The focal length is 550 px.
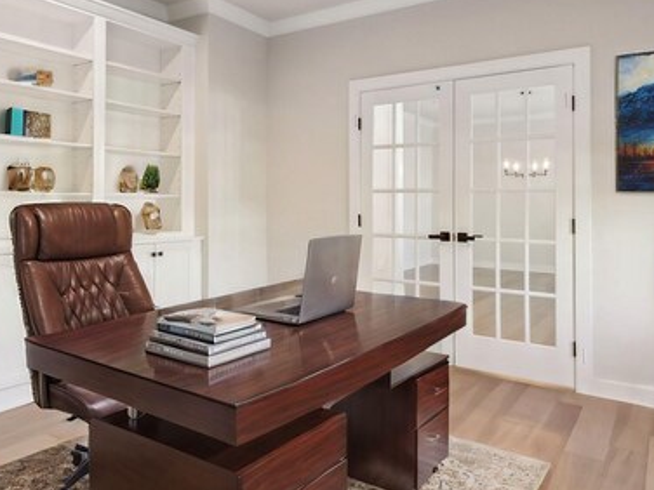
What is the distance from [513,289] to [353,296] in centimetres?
187

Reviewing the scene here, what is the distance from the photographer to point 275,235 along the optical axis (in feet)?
15.3

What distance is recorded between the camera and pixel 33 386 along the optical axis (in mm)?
2029

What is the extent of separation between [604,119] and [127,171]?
312cm

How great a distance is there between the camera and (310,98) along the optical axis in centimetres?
440

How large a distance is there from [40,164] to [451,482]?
9.82ft

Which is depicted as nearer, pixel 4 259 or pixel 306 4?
pixel 4 259

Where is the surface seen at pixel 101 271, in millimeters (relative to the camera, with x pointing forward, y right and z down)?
(2287, -941, 109)

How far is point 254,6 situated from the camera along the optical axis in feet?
13.6

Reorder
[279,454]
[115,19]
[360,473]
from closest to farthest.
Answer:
[279,454]
[360,473]
[115,19]

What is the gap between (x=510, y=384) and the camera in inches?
140

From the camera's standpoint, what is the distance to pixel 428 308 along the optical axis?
83.9 inches

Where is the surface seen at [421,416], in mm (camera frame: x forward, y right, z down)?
(2159, 355, 643)

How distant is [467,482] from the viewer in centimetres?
233

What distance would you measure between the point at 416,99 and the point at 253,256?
1819mm

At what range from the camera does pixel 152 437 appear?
1.44 metres

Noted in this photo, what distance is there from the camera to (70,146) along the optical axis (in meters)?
3.40

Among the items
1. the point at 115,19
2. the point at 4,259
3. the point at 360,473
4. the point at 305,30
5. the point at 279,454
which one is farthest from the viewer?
the point at 305,30

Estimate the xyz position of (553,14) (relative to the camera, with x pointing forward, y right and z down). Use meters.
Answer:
(3.37, 1.39, -1.42)

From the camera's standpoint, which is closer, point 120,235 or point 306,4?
point 120,235

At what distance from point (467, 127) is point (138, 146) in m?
2.38

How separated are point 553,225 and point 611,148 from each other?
1.81 ft

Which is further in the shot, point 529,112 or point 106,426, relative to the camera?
point 529,112
